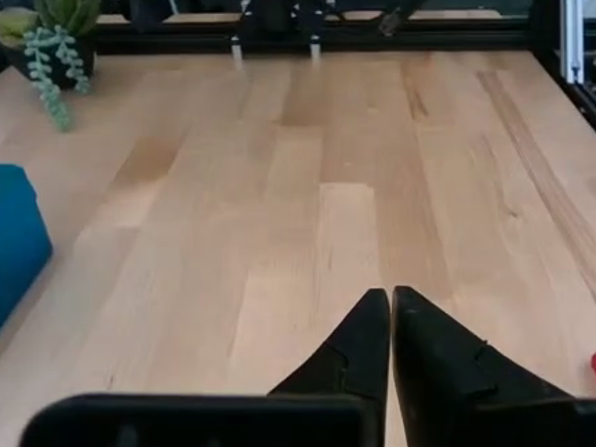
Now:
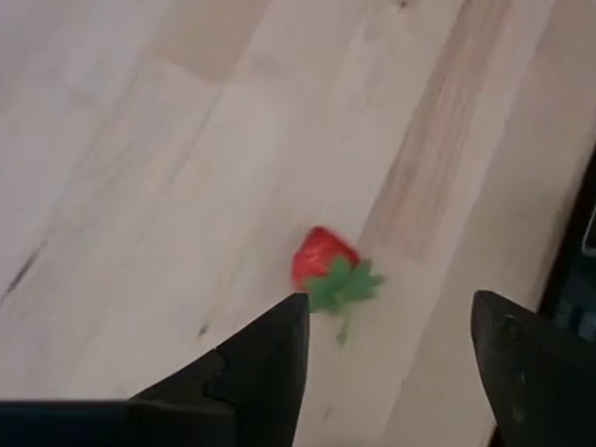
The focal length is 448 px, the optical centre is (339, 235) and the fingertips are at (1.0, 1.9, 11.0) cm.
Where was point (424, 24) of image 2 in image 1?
[534, 219]
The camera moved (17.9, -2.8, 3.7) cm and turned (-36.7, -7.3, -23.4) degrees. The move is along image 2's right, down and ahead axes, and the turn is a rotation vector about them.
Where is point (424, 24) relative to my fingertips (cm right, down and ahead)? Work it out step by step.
Same point in image 1: (534, 219)
Lens distortion: small
With the camera's turn undone = (534, 219) rotated by (36.7, 7.3, 23.4) degrees = (712, 4)
Shift in x = 712 - 424 = 288 px
Pixels from centre = 712 - 339 = 373 px
Depth = (focal length × move right - pixels from centre × move ahead) / shift = (448 × 17.9 - 373 × 3.7) / 288 = (8019.2 - 1380.1) / 288 = 6639.1 / 288 = 23.1 cm
Right of the camera = (x - centre x) × depth / focal length = (424 - 339) × 23.1 / 448 = 4.4 cm
Down from the camera = (y - centre y) × depth / focal length = (24 - 235) × 23.1 / 448 = -10.9 cm
From the fingertips = (right, down, depth) - fingertips = (4.4, -10.9, 23.1) - (1.0, 1.9, 11.0) = (3.4, -12.8, 12.1) cm
Between the fingers? no
